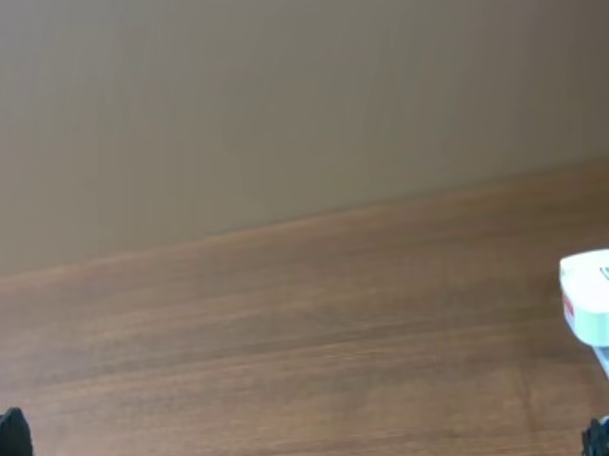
Seen from the camera, the surface at (175, 273) lies at a depth of 59.1 cm.
The estimated distance from the surface at (175, 273) to the surface at (250, 241) is 8.5 cm.
As far as I can tell, the surface at (405, 24) is 54.6 cm from the camera.
The range from the camera to the surface at (588, 43) is 54.2 cm.
